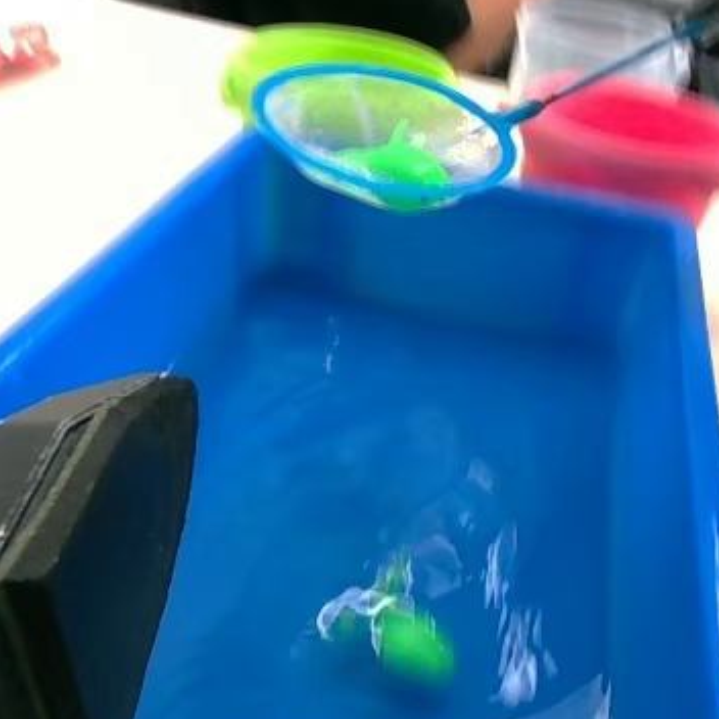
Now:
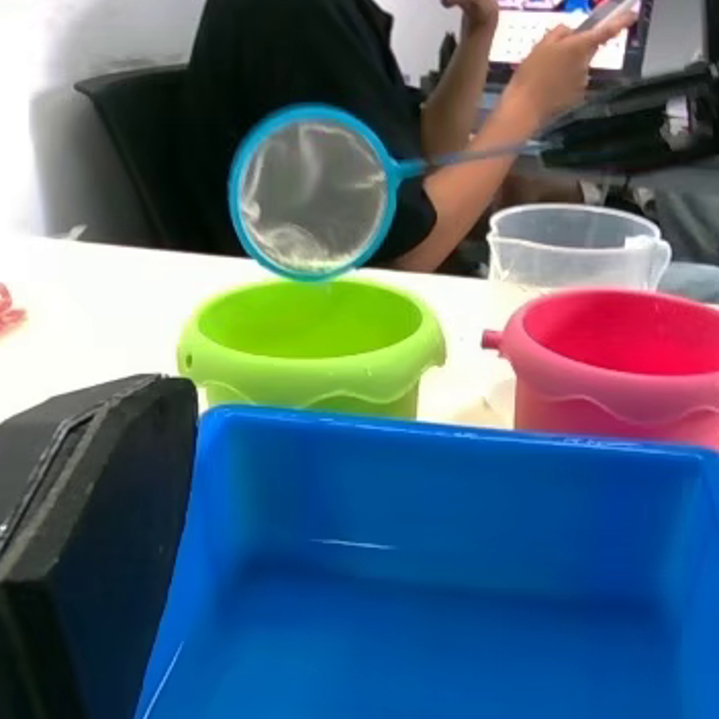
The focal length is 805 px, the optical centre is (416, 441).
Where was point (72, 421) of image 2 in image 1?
on the gripper
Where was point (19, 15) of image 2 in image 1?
out of view
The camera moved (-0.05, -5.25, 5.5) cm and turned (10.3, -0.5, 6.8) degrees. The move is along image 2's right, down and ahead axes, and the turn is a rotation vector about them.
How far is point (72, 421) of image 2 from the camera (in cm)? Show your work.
Match in image 1: it moves with the camera, so can't triangulate
Estimated depth: about 7.2 cm
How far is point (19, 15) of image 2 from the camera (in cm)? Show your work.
Match in image 1: out of view, so can't triangulate
Estimated depth: about 80.1 cm
